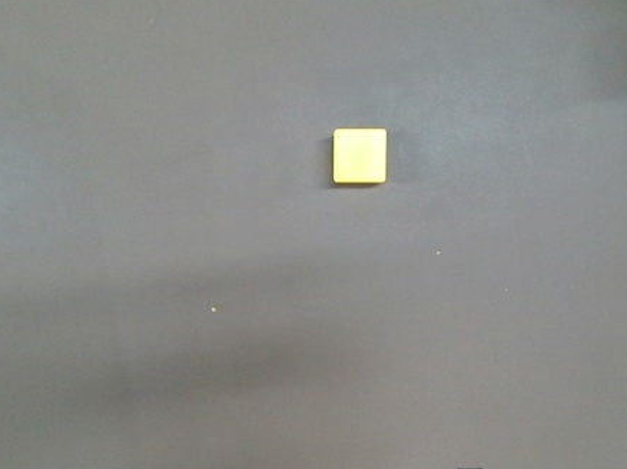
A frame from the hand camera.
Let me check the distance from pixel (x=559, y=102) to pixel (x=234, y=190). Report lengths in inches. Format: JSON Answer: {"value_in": 13.5}
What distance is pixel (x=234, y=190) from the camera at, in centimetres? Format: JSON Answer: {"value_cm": 58.7}
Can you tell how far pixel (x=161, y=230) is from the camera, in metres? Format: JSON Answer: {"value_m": 0.595}
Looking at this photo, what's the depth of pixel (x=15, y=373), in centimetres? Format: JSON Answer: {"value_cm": 61.9}
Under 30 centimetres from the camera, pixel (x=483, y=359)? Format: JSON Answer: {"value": false}
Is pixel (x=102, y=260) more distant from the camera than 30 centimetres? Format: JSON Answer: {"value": true}
